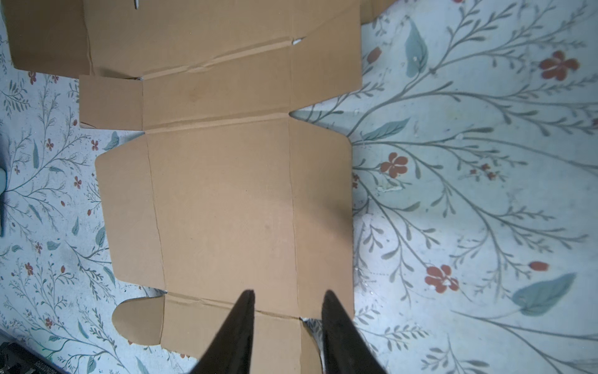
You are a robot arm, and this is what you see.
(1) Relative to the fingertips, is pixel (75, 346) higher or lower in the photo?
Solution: Lower.
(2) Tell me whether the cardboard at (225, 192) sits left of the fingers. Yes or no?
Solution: Yes.
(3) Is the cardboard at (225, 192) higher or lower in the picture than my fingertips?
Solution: Higher.
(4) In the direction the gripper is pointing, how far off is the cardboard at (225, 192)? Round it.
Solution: About 10 cm.
